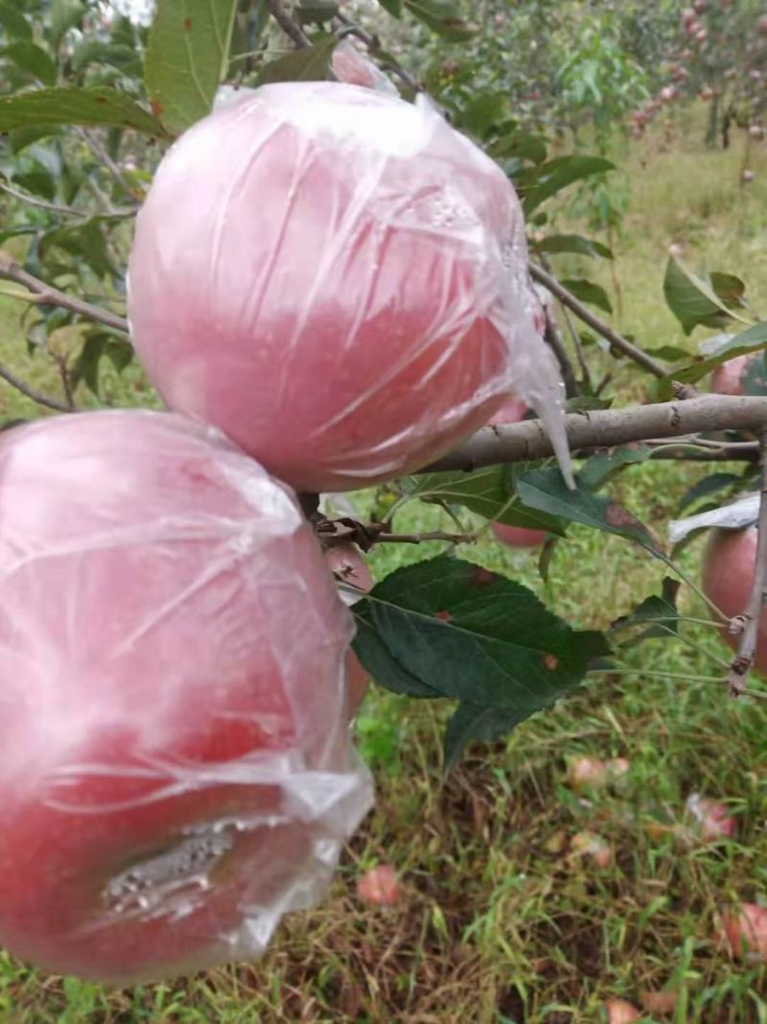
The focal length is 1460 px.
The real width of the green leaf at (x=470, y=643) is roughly 4.6 centimetres.
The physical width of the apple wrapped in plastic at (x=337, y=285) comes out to 7.7 centimetres.
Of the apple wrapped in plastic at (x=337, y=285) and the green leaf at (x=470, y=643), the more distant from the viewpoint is the green leaf.
